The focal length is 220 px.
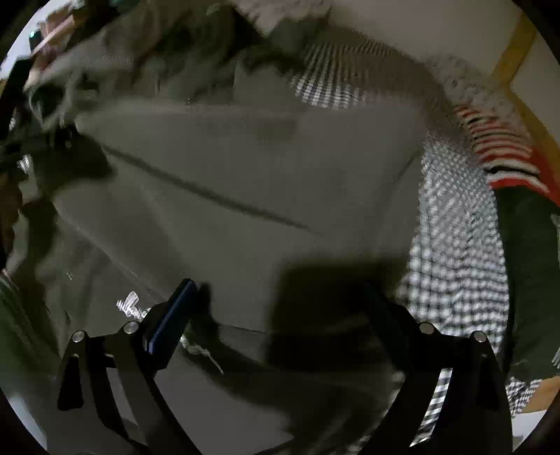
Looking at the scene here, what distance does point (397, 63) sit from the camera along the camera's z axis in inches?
19.47

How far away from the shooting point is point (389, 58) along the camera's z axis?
0.502 meters

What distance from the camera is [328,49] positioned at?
0.443 m

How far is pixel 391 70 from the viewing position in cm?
44.7

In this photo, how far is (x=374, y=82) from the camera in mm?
382

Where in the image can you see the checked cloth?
[458, 228]

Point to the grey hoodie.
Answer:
[245,168]

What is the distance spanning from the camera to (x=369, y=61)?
448 millimetres
